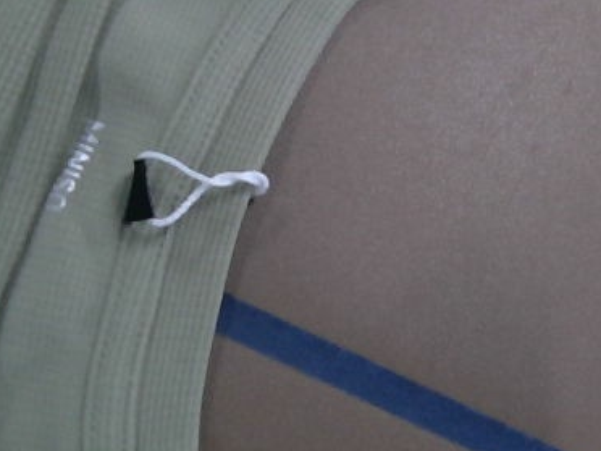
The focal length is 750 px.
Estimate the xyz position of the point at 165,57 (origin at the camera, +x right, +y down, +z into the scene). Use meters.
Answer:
(-0.034, -0.043, 0.192)

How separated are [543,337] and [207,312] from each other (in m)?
0.09

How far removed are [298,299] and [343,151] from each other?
41 millimetres

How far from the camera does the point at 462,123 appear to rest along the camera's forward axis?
20.4cm

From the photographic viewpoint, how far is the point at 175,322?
180 mm

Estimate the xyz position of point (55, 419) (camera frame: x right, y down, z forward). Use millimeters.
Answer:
(-56, 44, 171)

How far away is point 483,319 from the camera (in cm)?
19.5

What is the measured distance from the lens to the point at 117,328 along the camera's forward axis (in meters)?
0.18

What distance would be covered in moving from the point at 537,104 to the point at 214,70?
9.1 cm

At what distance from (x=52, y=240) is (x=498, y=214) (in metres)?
0.12

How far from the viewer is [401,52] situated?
205mm

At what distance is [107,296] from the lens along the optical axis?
0.18 metres

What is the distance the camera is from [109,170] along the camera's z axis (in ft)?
0.61

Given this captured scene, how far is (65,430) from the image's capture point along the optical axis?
171 mm

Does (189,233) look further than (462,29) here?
No

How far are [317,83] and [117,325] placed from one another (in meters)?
0.08

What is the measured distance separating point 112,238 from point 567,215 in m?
0.12

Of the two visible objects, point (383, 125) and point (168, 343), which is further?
point (383, 125)

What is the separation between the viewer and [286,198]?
19.1cm

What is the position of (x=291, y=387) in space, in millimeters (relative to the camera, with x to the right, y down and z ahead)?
(-2, 40, 183)
